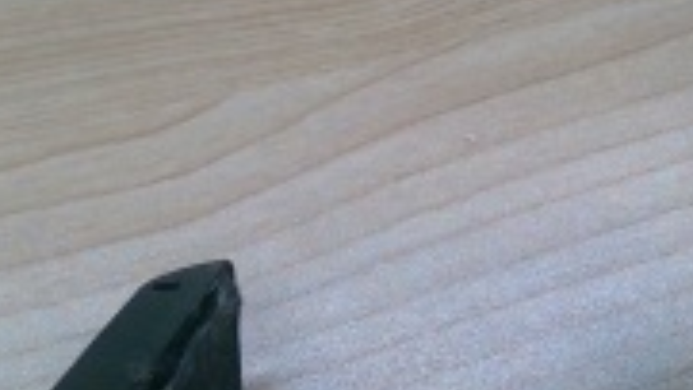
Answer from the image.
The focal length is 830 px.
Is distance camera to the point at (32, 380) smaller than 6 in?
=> Yep
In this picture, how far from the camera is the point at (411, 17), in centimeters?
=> 14.9
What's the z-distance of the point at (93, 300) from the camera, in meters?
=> 0.118
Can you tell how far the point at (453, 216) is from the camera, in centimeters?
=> 12.4
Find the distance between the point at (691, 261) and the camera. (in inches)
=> 4.6
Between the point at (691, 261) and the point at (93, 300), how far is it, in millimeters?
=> 85
